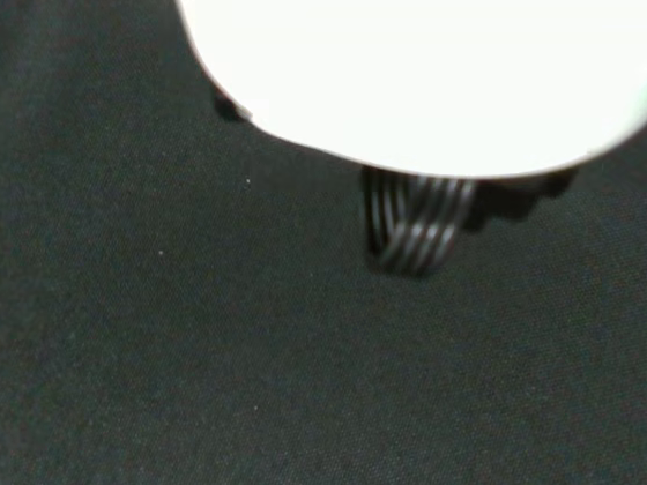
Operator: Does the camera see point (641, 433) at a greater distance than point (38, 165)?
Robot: No.
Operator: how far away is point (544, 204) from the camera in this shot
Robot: Roughly 16.8 centimetres.
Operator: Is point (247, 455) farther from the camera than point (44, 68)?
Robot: No.
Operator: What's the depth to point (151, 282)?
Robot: About 17.4 centimetres.
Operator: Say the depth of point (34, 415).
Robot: Estimated at 17.0 centimetres.
